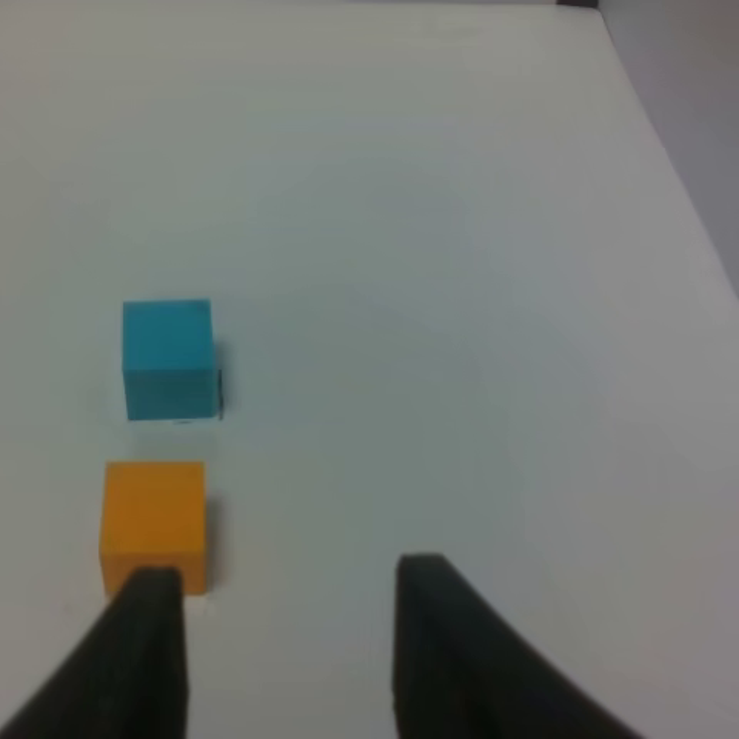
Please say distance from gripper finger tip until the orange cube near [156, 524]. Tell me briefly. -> The gap is 9.4 inches.
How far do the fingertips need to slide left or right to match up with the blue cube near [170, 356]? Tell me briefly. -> 1.4 inches to the left, approximately.
